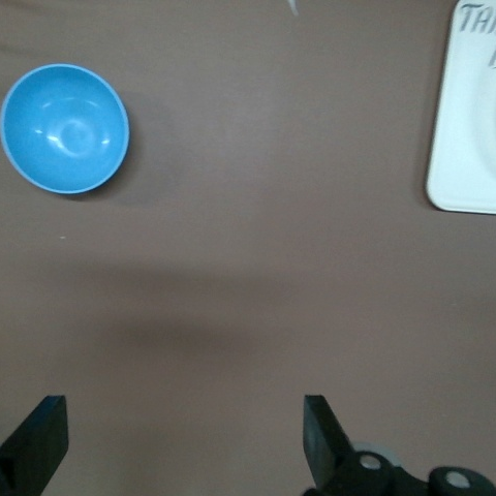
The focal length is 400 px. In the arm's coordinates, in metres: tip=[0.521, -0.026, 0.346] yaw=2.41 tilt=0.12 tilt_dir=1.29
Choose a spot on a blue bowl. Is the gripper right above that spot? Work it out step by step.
Blue bowl: pixel (62, 118)
Spot straight below the gripper: (189, 248)
Offset right in the image ≈ -0.140 m
Offset up in the image ≈ 0.158 m
Image right, in the arm's axes = (cos(yaw), sin(yaw)) = (cos(2.41), sin(2.41)) = (-0.744, 0.668)
Image up, in the arm's axes = (-sin(yaw), cos(yaw)) = (-0.668, -0.744)
Move = offset right * image right + offset up * image up = -0.140 * (-0.744, 0.668) + 0.158 * (-0.668, -0.744) = (-0.001, -0.211) m
Target = tip + move = (0.521, -0.026) + (-0.001, -0.211) = (0.520, -0.237) m
Distance to move = sqrt((-0.001)^2 + (-0.211)^2) = 0.211 m
Lined up (within 0.02 m)? 0.211 >= 0.02, so no
